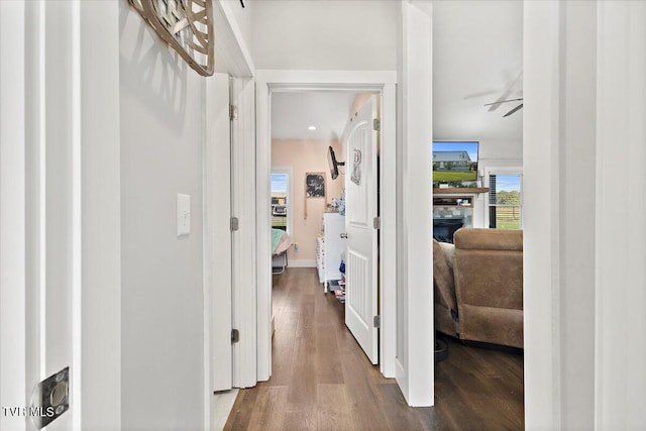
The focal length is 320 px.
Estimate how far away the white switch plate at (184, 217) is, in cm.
97.2
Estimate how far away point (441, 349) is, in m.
2.334
